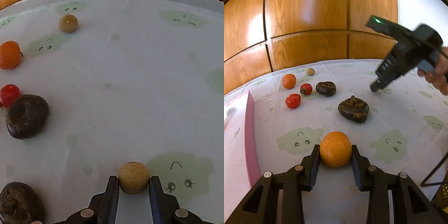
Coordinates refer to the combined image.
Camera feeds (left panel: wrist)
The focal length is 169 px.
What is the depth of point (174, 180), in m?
0.129
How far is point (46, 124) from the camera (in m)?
0.145
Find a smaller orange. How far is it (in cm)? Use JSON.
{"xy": [8, 55], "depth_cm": 14.6}
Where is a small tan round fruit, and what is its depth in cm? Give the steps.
Position in the image: (133, 177)
Endpoints: (119, 181), (149, 174)
Size in the image = √((149 - 119)² + (181 - 174)²) = 31 px
Physical size ≈ 2.1 cm
Distance from the camera = focal length · physical size / size in the image = 169 · 2.1 / 31 = 11.4 cm
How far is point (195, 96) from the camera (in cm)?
15.0
